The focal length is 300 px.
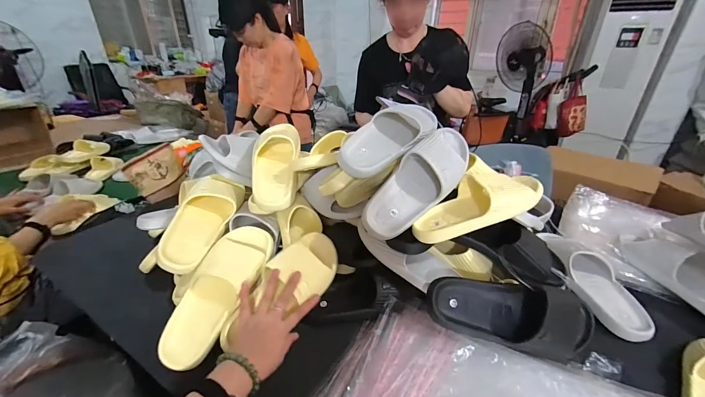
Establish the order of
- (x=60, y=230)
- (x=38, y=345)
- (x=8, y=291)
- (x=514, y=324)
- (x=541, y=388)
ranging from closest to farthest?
1. (x=541, y=388)
2. (x=514, y=324)
3. (x=38, y=345)
4. (x=8, y=291)
5. (x=60, y=230)

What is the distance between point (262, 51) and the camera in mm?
1455

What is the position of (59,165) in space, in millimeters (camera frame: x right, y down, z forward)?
(-1323, -149, 1352)

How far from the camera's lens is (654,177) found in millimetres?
1540

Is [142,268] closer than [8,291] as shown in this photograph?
Yes

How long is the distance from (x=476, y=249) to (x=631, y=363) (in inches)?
11.91

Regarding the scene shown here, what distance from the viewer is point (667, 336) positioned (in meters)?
0.534

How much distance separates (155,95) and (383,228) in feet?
7.703

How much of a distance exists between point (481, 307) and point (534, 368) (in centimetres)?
10.7

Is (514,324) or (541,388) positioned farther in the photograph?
(514,324)

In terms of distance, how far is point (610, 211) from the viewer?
2.717 feet

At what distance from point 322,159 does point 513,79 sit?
97.04 inches

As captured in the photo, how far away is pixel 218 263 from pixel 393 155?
372 millimetres

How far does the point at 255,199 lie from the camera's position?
0.604m

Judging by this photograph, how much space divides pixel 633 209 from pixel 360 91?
97.1cm

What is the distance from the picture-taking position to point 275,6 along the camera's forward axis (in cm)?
167.1

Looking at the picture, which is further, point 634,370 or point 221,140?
point 221,140

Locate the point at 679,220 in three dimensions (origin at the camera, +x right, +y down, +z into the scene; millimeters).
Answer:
(791, 53, 724)

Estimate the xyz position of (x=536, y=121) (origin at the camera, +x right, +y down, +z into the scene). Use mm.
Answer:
(1527, -640, 2484)

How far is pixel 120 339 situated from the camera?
23.91 inches

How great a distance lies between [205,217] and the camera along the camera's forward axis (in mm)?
618

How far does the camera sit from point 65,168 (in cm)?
134.1

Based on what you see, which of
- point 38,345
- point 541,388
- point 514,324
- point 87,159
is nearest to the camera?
point 541,388
